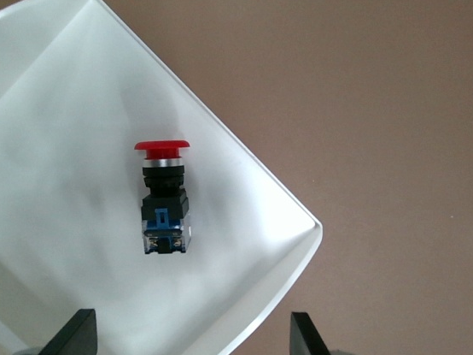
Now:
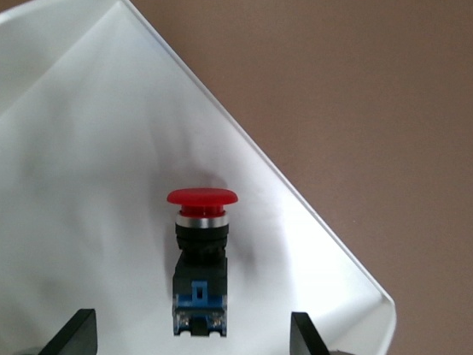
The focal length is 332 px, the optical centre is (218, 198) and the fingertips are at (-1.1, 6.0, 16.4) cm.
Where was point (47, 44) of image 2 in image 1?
[34, 37]
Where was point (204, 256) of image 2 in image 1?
[164, 189]
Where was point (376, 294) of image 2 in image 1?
[310, 222]
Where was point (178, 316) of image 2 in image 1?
[147, 238]
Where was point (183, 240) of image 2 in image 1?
[147, 179]
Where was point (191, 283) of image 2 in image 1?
[155, 210]
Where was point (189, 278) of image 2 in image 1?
[153, 206]
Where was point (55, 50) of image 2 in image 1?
[42, 42]
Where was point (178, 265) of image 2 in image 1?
[144, 198]
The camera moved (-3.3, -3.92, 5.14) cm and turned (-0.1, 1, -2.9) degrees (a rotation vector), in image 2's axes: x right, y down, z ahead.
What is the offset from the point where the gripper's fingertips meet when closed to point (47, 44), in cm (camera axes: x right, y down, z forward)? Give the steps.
In image 1: (34, 37)
Lens distortion: small, but the shift is too small to rely on once the turn is undone
Estimated depth ~ 18.5 cm
Right of the camera ~ -9.7 cm
Down from the camera ~ -8.7 cm
From the fingertips = (right, down, depth) - fingertips = (-9.7, -8.7, 18.5) - (-1.1, 6.0, 16.4) = (-8.6, -14.7, 2.1) cm
If I closed now, would that point be between the fingertips? no
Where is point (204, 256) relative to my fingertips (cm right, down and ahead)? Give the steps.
In image 1: (164, 189)
Lens distortion: small
Corrected for the turn = (164, 189) rotated by (0.1, -1, 2.9) degrees = (159, 186)
Parallax in y = 186 - 256 = -70 px
Pixels from centre = 186 - 198 = -12 px
Depth = (focal length * move down - pixels from centre * move ahead) / parallax = (332 * (-3.92) - (-12) * 5.14) / (-70) = (-1301.44 - (-61.68)) / (-70) = -1239.76 / (-70) = 17.7 cm
Right of the camera = (x - centre x) * depth / focal length = (204 - 218) * 17.7 / 332 = -0.7 cm
Down from the camera = (y - centre y) * depth / focal length = (256 - 198) * 17.7 / 332 = 3.1 cm
From the fingertips = (right, down, depth) - fingertips = (-0.7, 3.1, 17.7) - (-1.1, 6.0, 16.4) = (0.4, -2.9, 1.3) cm
If I closed now, would that point be between the fingertips? no
